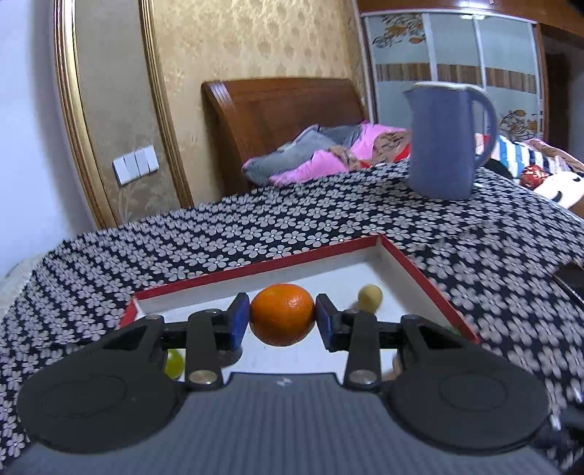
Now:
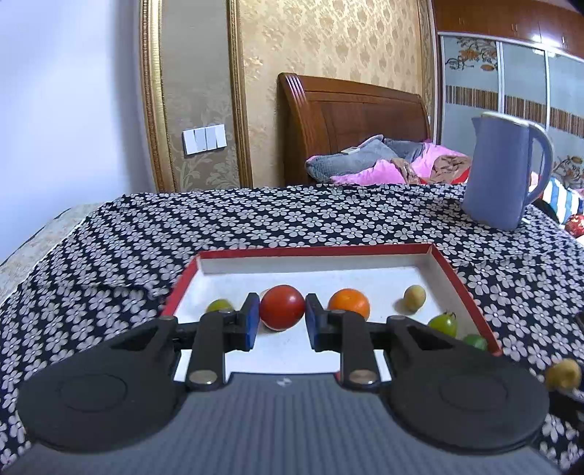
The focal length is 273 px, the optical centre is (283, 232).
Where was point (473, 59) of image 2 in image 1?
[400, 34]
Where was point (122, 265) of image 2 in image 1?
[70, 318]
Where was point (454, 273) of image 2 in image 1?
[410, 261]
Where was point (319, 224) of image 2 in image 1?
[258, 235]
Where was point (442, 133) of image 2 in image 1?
[378, 112]
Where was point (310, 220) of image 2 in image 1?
[248, 232]
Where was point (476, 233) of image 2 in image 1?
[427, 209]
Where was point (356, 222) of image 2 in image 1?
[297, 224]
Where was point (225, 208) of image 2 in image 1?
[161, 236]
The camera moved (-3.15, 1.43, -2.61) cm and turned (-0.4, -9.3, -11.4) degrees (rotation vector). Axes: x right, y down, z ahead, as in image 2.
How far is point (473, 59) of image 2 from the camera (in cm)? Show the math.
Match in image 1: (400, 34)
Lens distortion: too large to triangulate
Estimated depth ≈ 219.5 cm
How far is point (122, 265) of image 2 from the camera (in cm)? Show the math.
Match in image 1: (70, 318)
Lens distortion: too large to triangulate
Estimated depth ≈ 38.1 cm
